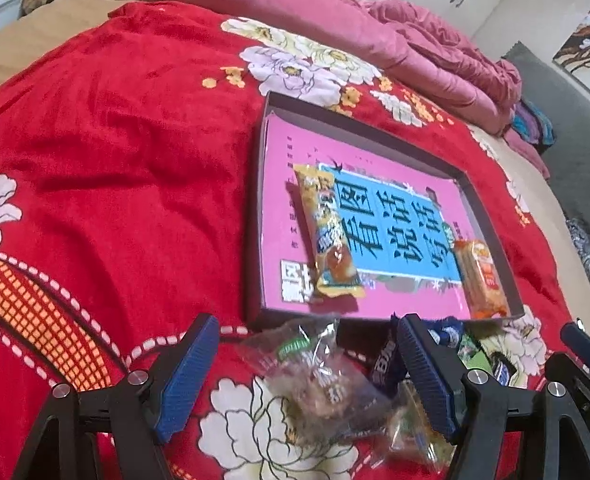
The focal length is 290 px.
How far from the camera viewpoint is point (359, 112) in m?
0.38

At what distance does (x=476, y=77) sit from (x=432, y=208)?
0.79m

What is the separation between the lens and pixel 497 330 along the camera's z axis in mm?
254

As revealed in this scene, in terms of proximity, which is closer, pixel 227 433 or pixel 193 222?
pixel 227 433

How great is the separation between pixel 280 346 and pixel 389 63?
0.69m

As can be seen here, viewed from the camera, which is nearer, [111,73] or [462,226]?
[111,73]

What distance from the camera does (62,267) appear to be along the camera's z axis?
13.2 centimetres

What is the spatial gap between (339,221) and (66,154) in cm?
22.1

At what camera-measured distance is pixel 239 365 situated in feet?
0.49

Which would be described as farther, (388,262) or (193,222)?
(388,262)

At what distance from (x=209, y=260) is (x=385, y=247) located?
15.4 cm

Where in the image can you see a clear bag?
(317, 375)

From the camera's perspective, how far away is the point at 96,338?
0.12 meters

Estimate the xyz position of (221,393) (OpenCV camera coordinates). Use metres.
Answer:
(-0.039, 0.079, 0.134)

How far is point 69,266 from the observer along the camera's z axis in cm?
13.4

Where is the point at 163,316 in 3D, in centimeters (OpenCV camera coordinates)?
(-7.0, 4.0, 14.1)

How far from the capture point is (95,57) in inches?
9.17

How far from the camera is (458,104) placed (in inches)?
28.18
